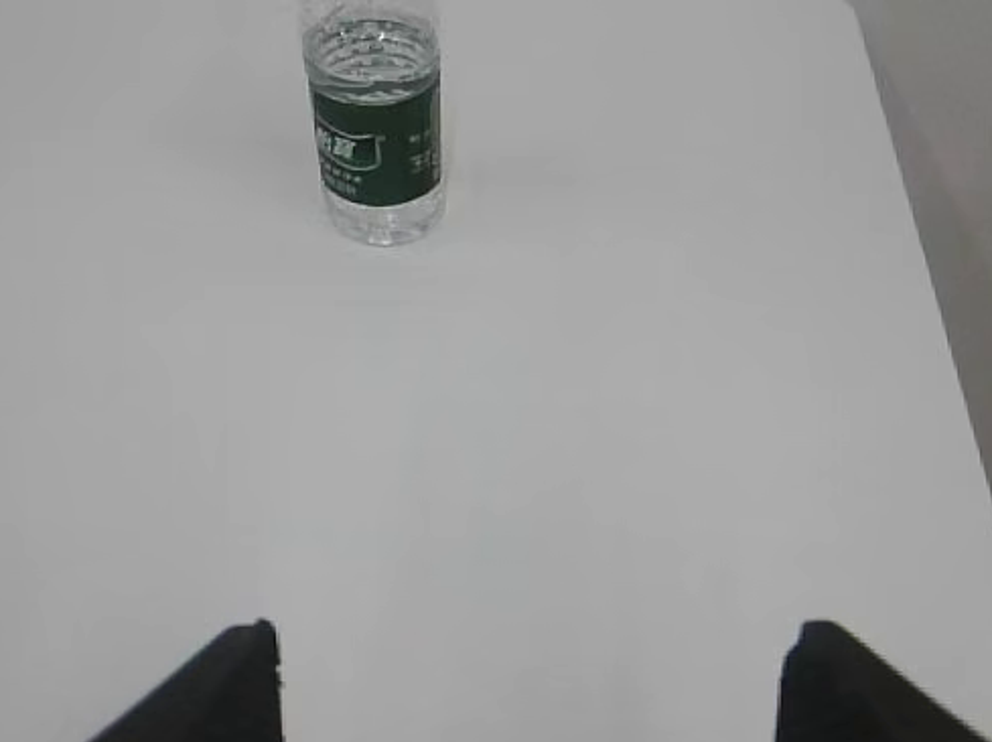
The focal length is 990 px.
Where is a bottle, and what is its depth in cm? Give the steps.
Location: (372, 126)
Endpoints: (313, 124), (441, 120)
Apparent size = sqrt((441 - 313)^2 + (124 - 120)^2) = 128 px
Real size: about 5.6 cm
Depth = focal length * real size / apparent size = 990 * 5.6 / 128 = 43.3 cm
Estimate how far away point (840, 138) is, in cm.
57.4
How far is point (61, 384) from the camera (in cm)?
42.1
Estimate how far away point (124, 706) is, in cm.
34.0
